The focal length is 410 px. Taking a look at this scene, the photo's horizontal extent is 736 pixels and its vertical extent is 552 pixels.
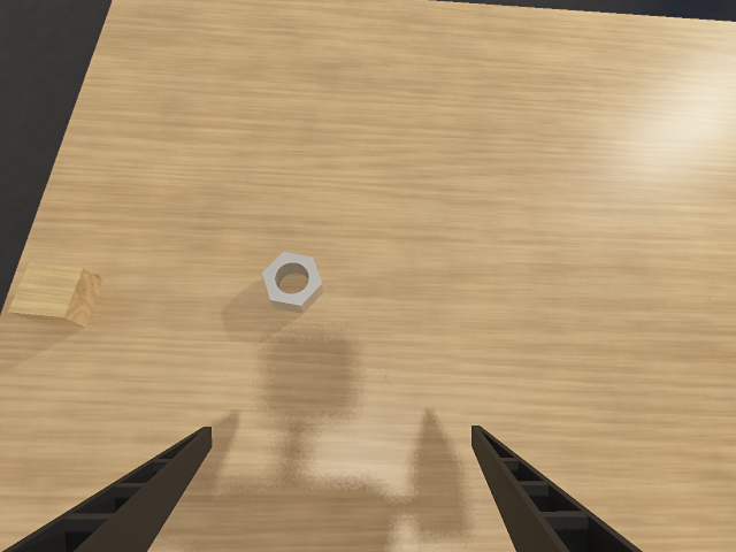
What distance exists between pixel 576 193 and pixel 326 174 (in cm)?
18.6

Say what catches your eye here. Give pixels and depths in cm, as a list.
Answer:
- nut [285, 269]: 25.9 cm

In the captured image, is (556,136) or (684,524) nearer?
(684,524)

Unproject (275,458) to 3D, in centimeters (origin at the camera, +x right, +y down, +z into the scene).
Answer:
(-5.1, 10.1, 22.7)

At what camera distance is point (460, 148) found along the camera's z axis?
0.315m

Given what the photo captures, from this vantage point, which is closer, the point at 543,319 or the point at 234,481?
the point at 234,481

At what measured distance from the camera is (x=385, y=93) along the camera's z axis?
331 mm

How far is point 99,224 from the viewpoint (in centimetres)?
27.3

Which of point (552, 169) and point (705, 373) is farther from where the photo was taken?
point (552, 169)

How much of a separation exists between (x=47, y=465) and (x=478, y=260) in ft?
0.909

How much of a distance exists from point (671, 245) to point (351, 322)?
236 millimetres

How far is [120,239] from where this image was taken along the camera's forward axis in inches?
10.62

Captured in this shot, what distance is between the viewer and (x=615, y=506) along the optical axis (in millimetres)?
229

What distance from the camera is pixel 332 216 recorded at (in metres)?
0.286

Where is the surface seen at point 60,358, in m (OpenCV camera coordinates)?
(-0.179, 0.048, 0.240)

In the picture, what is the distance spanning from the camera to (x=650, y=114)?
34.1 cm

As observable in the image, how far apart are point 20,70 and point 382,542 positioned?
5.910 feet

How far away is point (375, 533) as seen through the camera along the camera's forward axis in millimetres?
217
